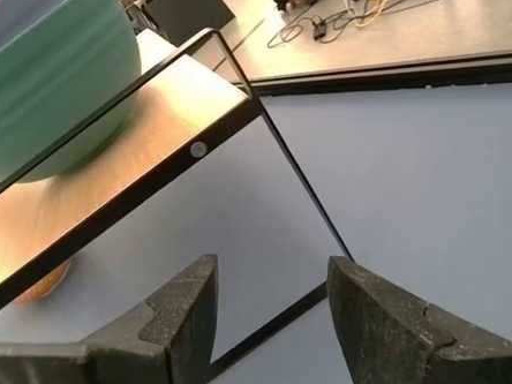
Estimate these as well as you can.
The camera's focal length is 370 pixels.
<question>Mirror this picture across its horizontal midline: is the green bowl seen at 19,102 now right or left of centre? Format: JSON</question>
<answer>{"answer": "left"}</answer>
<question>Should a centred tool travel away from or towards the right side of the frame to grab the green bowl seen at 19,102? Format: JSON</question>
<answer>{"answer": "away from"}</answer>
